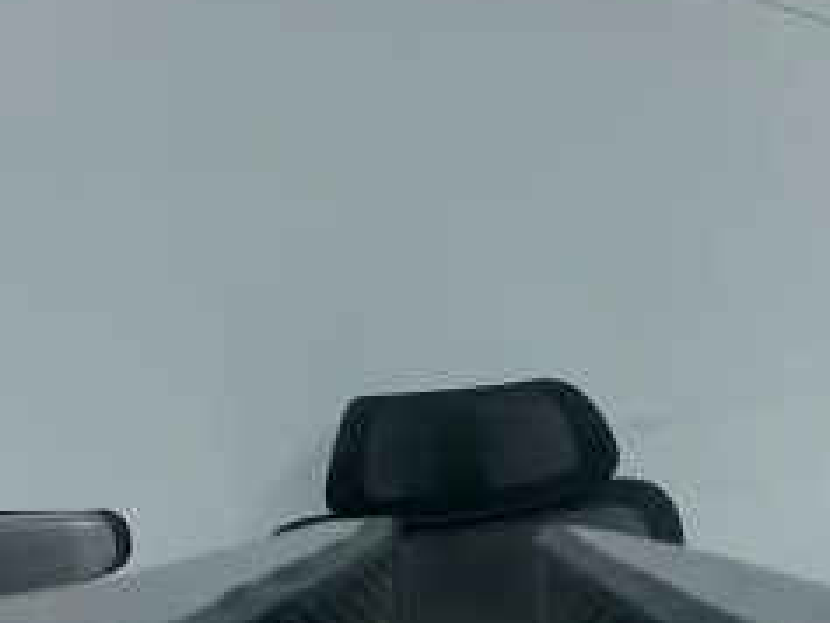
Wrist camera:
(1) Hey, how wide's the headrest at pixel x=506, y=449? Roughly is fine.
Solution: 0.17 m.
(2) Guess how far the headrest at pixel x=506, y=449 is from the lens. Roughly is fine.
Solution: 0.67 m.
